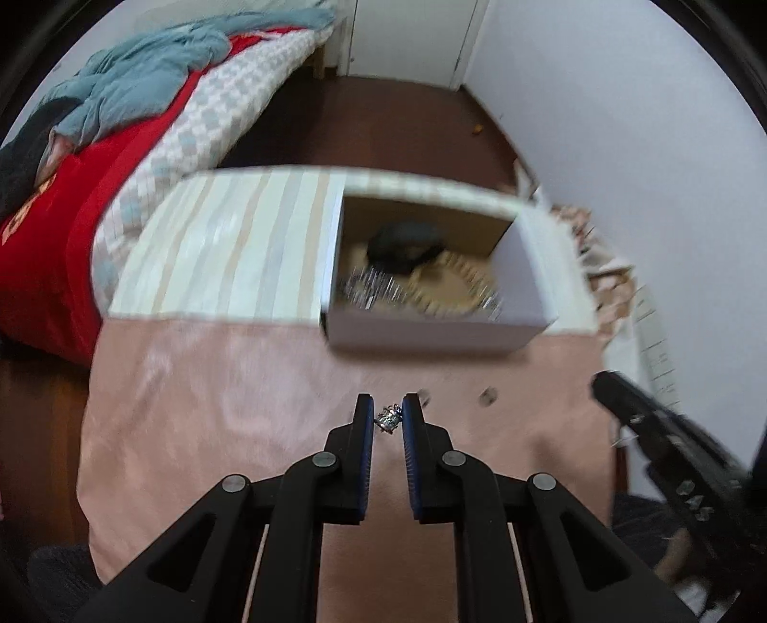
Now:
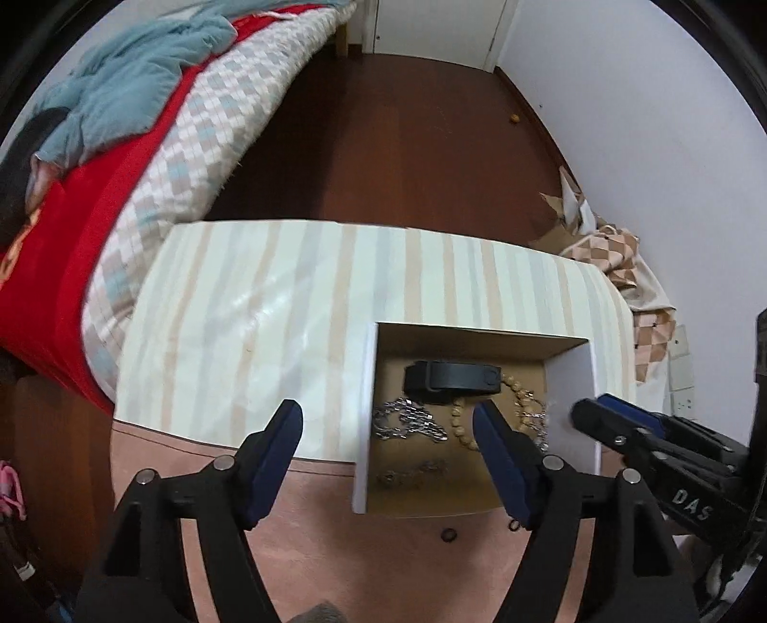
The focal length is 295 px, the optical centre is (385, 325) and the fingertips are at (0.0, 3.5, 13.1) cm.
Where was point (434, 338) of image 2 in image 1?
[389, 218]
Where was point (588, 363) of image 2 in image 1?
[520, 241]
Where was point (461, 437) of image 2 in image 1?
[418, 304]
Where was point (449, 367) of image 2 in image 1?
[400, 226]
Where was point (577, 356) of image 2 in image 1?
[511, 237]
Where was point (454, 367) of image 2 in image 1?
[404, 226]
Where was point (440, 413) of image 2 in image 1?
[398, 282]
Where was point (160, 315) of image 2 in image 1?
[167, 229]
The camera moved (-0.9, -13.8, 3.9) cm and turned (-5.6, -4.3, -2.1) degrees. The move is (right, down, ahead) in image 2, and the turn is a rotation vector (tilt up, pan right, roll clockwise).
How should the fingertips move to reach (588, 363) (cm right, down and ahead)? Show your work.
Same point in image 1: (520, 241)
Lens distortion: too large to triangulate
Depth ≈ 18.8 cm
Right of the camera ≈ 15.8 cm
Down from the camera ≈ 3.0 cm
From the fingertips = (right, down, depth) - fingertips = (15.8, 3.0, 18.8) - (0.0, 3.5, 13.1) = (15.8, -0.5, 5.7) cm
Between the fingers? no
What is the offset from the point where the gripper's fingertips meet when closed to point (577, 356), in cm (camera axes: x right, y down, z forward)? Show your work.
Same point in image 1: (511, 237)
Lens distortion: too large to triangulate
Depth ≈ 20.2 cm
Right of the camera ≈ 15.7 cm
Down from the camera ≈ 2.6 cm
From the fingertips = (right, down, depth) - fingertips = (15.7, 2.6, 20.2) - (0.0, 3.5, 13.1) = (15.7, -0.9, 7.1) cm
Between the fingers? no
